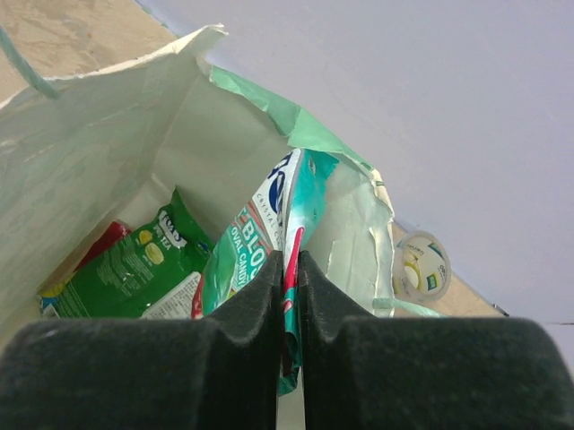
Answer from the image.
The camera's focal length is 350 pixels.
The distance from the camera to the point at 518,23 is 28.5 centimetres.
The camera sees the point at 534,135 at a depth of 34.6 centimetres.
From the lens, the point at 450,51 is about 32.5 centimetres away.
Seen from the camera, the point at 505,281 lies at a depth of 53.6 centimetres.
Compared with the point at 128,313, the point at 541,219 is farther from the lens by 12.8 centimetres.
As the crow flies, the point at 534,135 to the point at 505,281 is 27.5 centimetres.
